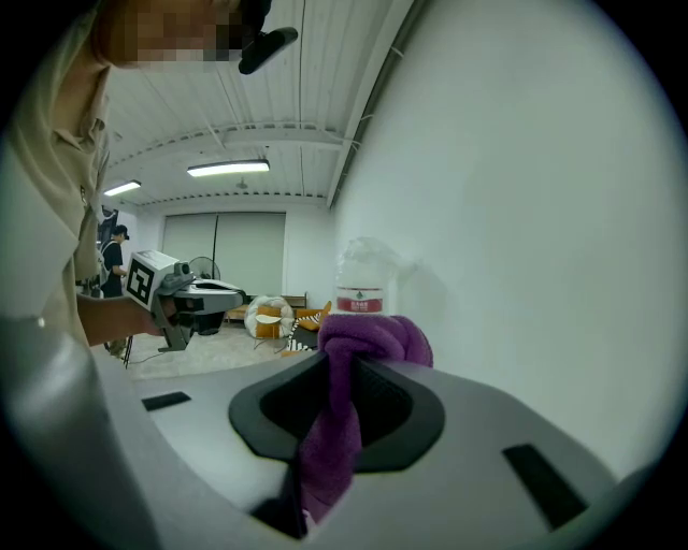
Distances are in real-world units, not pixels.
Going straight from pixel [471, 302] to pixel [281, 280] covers 11.0 ft.
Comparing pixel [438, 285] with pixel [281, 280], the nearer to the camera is pixel [438, 285].
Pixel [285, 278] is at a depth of 10.3 ft.
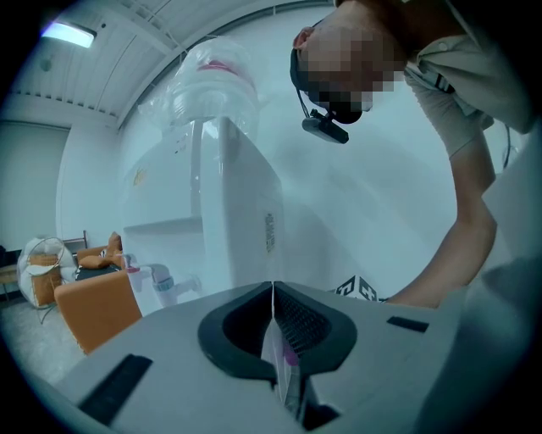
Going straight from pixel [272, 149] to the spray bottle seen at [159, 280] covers 1.6 ft.
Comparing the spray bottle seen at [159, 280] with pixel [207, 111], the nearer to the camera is the spray bottle seen at [159, 280].
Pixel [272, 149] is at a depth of 1.4 ft.
